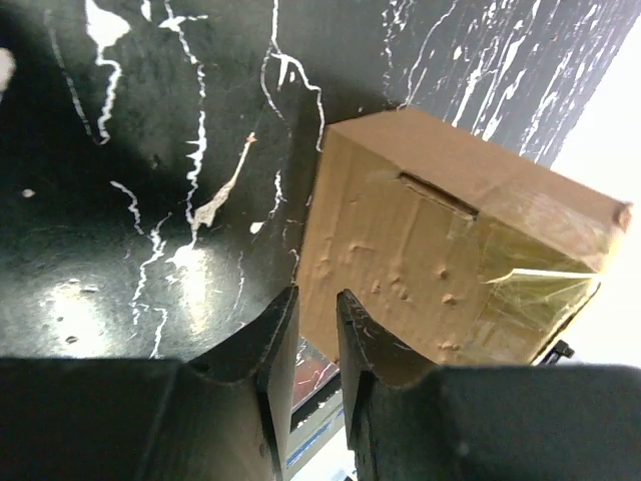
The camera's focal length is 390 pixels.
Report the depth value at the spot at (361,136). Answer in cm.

14.6

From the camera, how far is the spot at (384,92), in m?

0.165

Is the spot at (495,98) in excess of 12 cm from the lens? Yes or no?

Yes

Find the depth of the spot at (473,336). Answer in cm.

13.8

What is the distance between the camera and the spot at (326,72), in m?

0.133

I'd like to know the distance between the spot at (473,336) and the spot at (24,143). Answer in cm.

13.9

